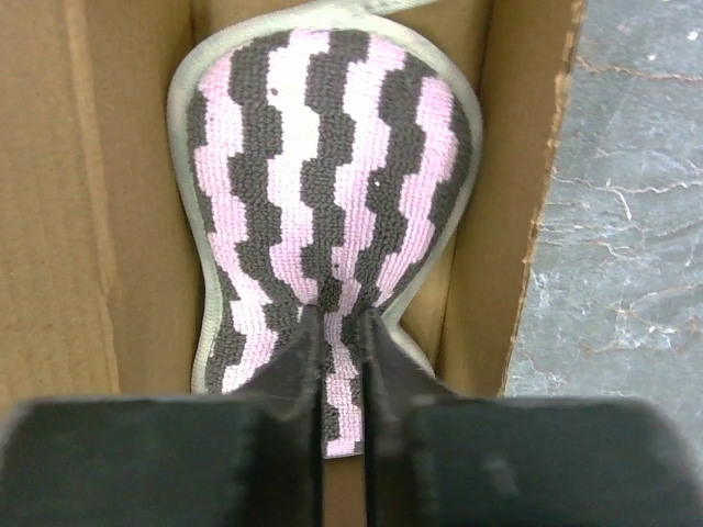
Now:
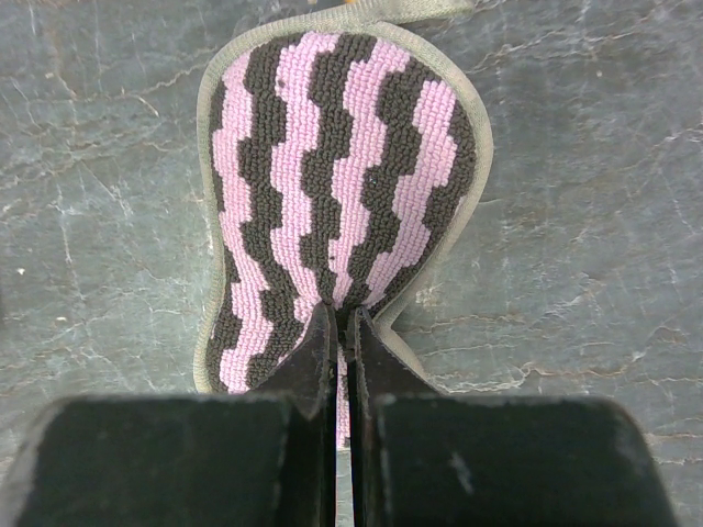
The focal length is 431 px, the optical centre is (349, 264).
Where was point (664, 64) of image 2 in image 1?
out of view
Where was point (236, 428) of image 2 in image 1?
on the gripper
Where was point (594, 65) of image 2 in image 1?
out of view
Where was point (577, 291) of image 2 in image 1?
out of view
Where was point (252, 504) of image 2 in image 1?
on the gripper
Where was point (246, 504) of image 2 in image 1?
on the gripper
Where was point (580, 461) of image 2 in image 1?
on the gripper
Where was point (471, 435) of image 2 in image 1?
on the gripper
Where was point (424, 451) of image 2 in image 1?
on the gripper
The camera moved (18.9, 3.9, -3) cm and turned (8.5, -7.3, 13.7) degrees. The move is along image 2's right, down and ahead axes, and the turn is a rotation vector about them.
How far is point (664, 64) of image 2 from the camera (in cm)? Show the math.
Match in image 1: out of view, so can't triangulate
Depth ≈ 15.9 cm
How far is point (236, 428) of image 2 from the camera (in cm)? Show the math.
Match in image 1: it moves with the camera, so can't triangulate
Depth ≈ 3.8 cm
